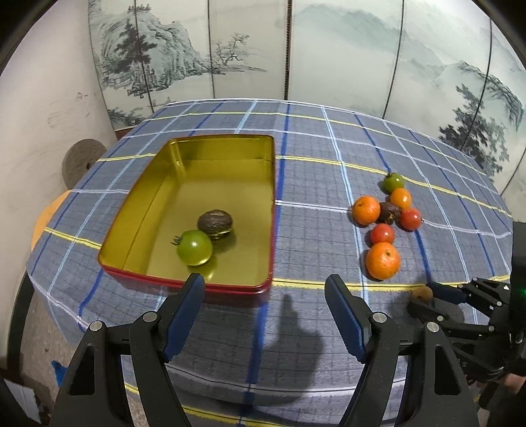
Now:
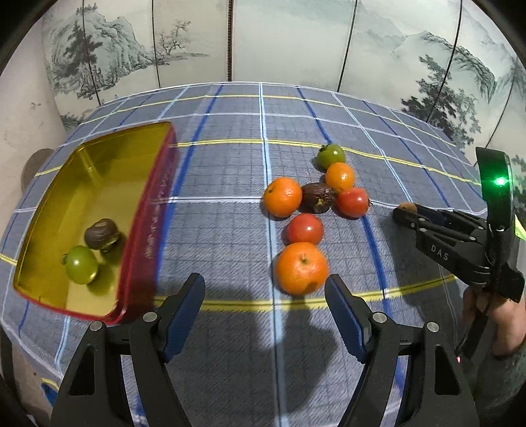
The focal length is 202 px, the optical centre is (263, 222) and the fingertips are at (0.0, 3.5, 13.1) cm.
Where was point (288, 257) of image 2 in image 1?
[377, 251]
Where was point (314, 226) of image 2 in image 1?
[389, 233]
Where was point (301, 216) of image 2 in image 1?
[379, 225]
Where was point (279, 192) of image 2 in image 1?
[367, 206]
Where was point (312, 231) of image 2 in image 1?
[389, 236]
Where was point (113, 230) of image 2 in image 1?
[231, 220]
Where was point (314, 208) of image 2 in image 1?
[385, 221]
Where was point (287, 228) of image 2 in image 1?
[370, 233]
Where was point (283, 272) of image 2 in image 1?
[373, 262]
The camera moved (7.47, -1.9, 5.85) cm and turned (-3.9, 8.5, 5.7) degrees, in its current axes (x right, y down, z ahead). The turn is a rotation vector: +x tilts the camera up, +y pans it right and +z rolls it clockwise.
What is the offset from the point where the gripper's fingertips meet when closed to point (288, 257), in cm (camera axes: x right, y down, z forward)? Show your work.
In image 1: (377, 251)
Lens distortion: too large to triangulate
Estimated depth ≈ 14.2 cm
Right of the camera = (x - centre x) × depth / focal length = (288 - 263) × 14.2 / 202 = 1.8 cm
Down from the camera = (y - centre y) × depth / focal length = (257 - 222) × 14.2 / 202 = 2.5 cm
Offset = (right, down, depth) - fingertips = (1.8, 2.5, 14.2) - (0.0, 3.5, 13.1) = (1.8, -1.0, 1.1) cm
Would closing now pinch that exact spot? maybe
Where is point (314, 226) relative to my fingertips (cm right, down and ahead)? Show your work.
In image 1: (389, 233)
Lens distortion: too large to triangulate
Estimated depth ≈ 16.4 cm
Right of the camera = (x - centre x) × depth / focal length = (314 - 263) × 16.4 / 202 = 4.1 cm
Down from the camera = (y - centre y) × depth / focal length = (226 - 222) × 16.4 / 202 = 0.3 cm
Offset = (right, down, depth) - fingertips = (4.1, 0.3, 16.4) - (0.0, 3.5, 13.1) = (4.1, -3.2, 3.3) cm
Would closing now pinch that exact spot? no
